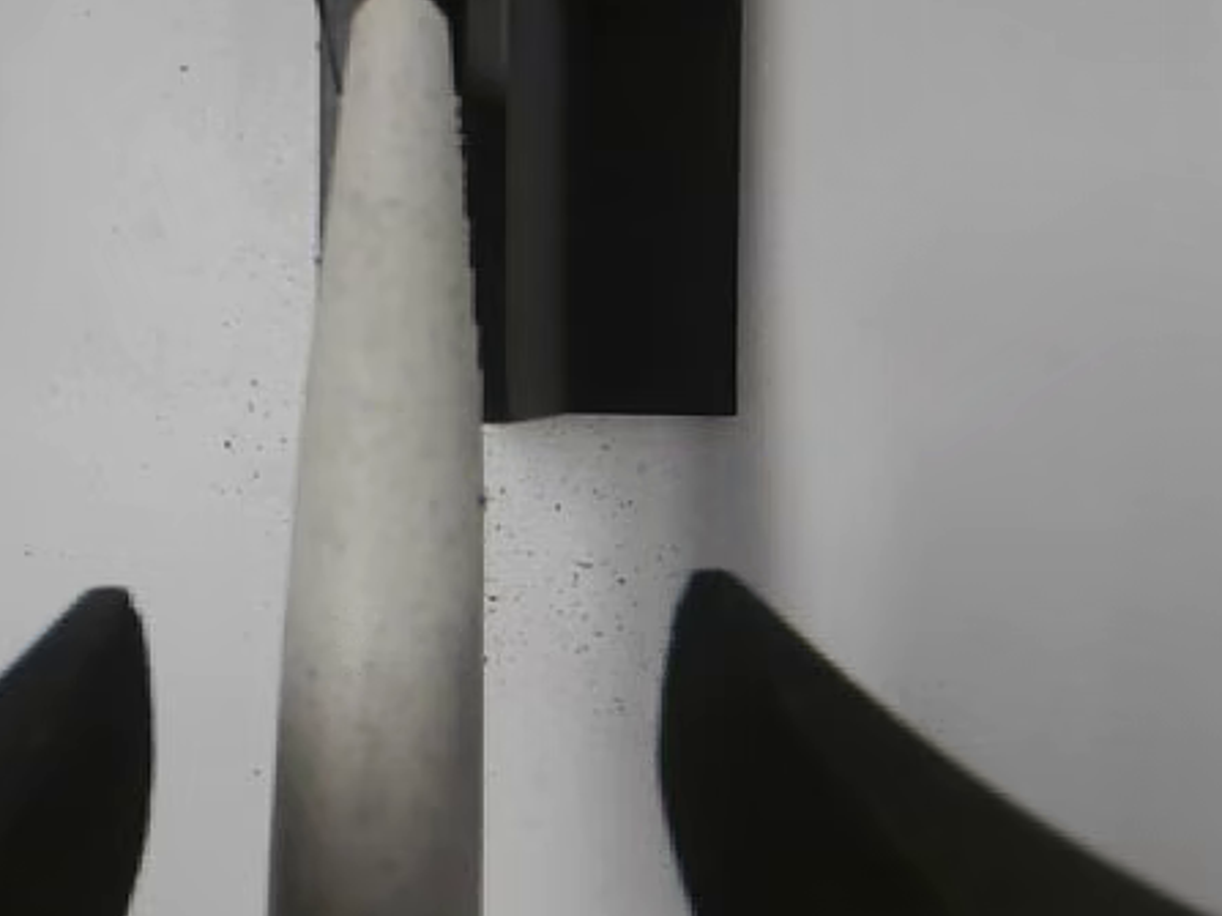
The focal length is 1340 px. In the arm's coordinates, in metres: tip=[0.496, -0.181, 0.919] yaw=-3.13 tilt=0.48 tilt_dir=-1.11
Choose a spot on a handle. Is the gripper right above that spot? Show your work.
Handle: at (386, 488)
Where the gripper would land: (409, 687)
Offset right in the picture ≈ -0.001 m
Offset up in the picture ≈ 0.019 m
Picture right, in the arm's axes = (cos(yaw), sin(yaw)) = (cos(-3.13), sin(-3.13)) = (-1.000, -0.012)
Picture up, in the arm's axes = (-sin(yaw), cos(yaw)) = (0.012, -1.000)
Move = offset right · picture right + offset up · picture up = -0.001 · (-1.000, -0.012) + 0.019 · (0.012, -1.000) = (0.001, -0.019) m
Goal = tip + move = (0.496, -0.181) + (0.001, -0.019) = (0.497, -0.200) m
Length of the move = √(0.001² + (-0.019)²) = 0.019 m
Lined up (within 0.02 m)? 0.019 < 0.02, so yes
